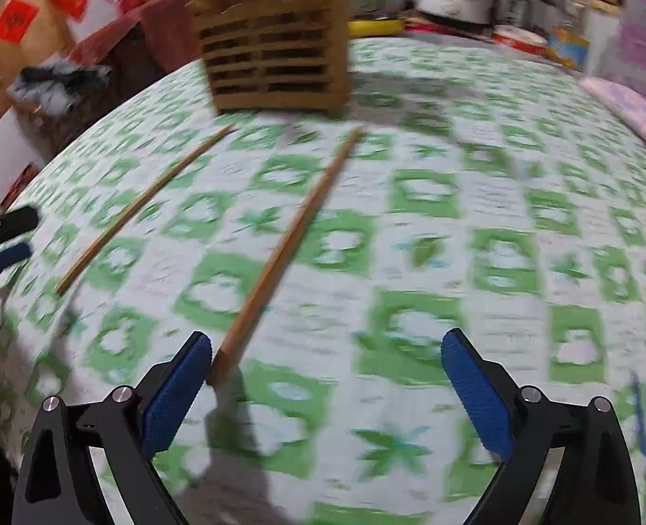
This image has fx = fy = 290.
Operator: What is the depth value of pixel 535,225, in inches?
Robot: Around 5.7 in.
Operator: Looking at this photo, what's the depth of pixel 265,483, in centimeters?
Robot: Around 8.6 cm.
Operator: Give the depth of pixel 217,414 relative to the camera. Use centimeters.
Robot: Around 10.4 cm.
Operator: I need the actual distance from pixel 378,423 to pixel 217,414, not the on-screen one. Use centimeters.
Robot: Around 6.5 cm.
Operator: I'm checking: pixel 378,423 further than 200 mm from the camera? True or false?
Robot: False.
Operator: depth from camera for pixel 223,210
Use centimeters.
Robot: Around 17.7 cm.
